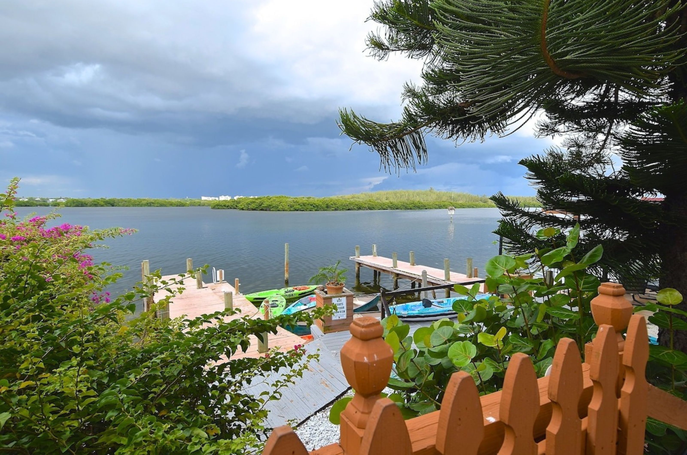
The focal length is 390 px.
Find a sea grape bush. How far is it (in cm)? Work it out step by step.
Position in the image: (497, 323)
Edges: (335, 418), (600, 255)
Size in the image = sqrt((600 - 335)^2 + (418 - 255)^2) = 311 px
Actual size ≈ 221.3 cm
Depth = focal length * actual size / size in the image = 390 * 221.3 / 311 = 277.5 cm
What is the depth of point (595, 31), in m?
2.649
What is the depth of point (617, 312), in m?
2.606
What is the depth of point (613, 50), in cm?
267.1
